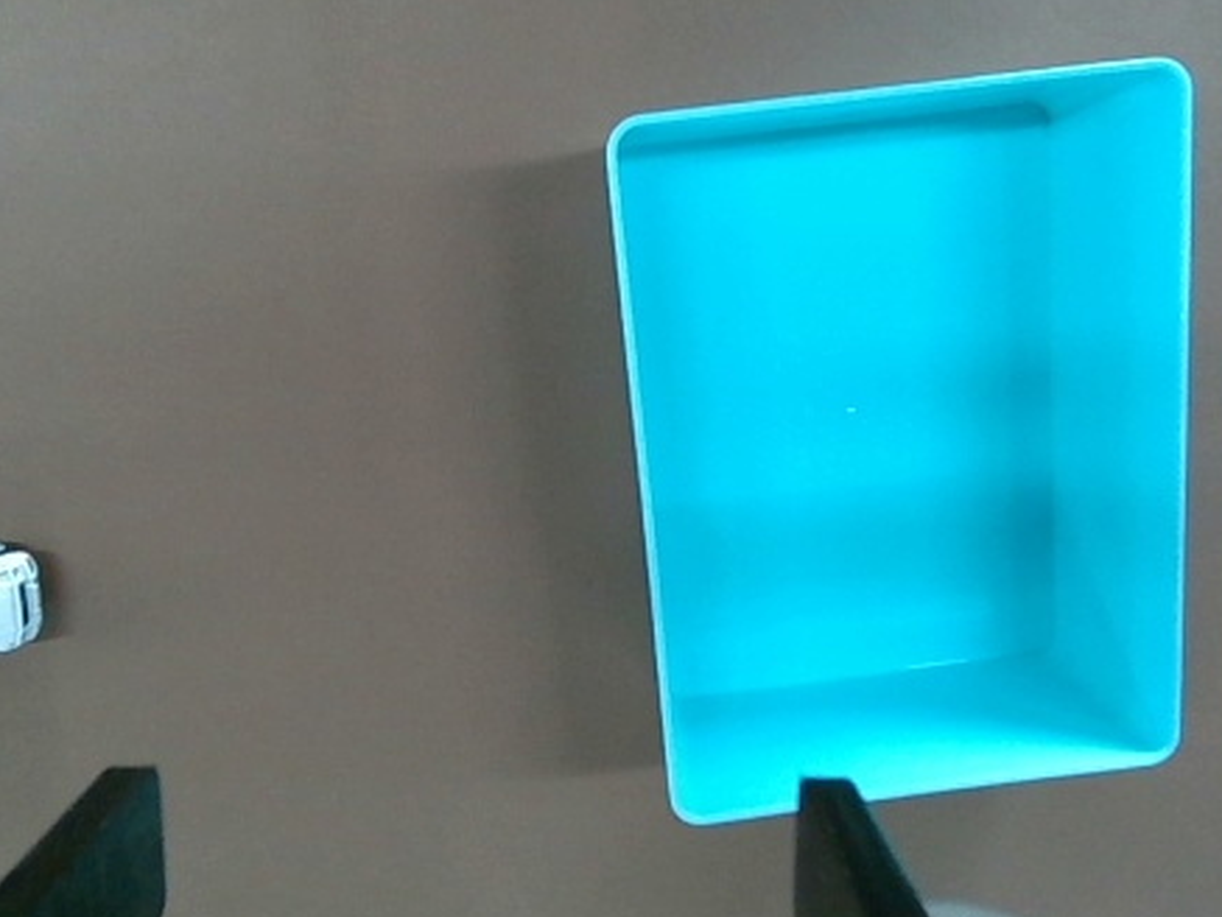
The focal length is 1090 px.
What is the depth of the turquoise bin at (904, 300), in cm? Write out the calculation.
Physical size ≈ 25.5 cm
Edge pixels: (637, 469), (1183, 415)
Size in pixels = √((1183 - 637)² + (469 - 415)²) = 549 px
Distance from the camera = focal length · physical size / size in pixels = 1090 · 25.5 / 549 = 50.6 cm
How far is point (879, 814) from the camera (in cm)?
62.0
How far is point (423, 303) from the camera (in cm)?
54.6
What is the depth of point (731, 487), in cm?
57.4
